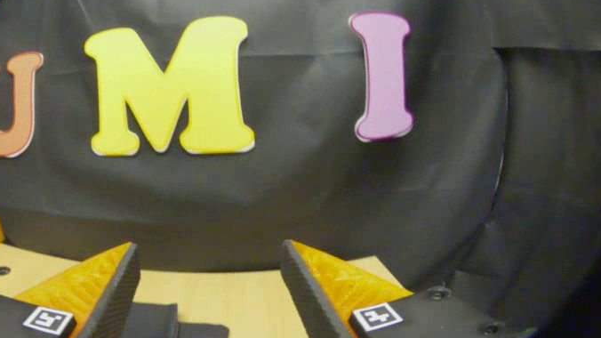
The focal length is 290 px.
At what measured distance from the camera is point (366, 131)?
23.88 inches

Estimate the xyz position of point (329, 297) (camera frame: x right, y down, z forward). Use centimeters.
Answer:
(1.6, 5.8, 10.5)

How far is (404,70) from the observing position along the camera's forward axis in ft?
1.959

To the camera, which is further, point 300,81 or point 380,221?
point 380,221

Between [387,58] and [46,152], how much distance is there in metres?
0.814

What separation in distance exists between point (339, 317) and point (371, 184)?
583 millimetres

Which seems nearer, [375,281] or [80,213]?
[375,281]

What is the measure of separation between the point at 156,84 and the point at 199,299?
20.91 inches

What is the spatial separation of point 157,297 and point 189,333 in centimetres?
16.7

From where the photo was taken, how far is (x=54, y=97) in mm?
428

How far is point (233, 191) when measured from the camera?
566mm

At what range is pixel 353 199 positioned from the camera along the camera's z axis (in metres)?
0.654

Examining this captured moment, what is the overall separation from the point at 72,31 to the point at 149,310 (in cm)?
70.2

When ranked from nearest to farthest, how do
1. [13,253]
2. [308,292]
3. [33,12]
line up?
[308,292] → [33,12] → [13,253]

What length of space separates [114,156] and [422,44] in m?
0.776

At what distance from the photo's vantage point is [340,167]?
0.615 meters

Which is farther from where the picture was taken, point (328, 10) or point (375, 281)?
point (328, 10)

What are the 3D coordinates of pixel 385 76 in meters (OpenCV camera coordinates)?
(0.201, -0.217, 0.588)

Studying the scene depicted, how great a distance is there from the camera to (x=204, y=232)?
587 millimetres

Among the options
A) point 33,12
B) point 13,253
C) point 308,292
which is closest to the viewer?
point 308,292

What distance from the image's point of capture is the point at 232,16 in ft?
1.612

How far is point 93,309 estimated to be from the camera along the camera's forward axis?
7.1cm

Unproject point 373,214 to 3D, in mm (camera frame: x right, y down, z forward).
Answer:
(187, 129, 687)
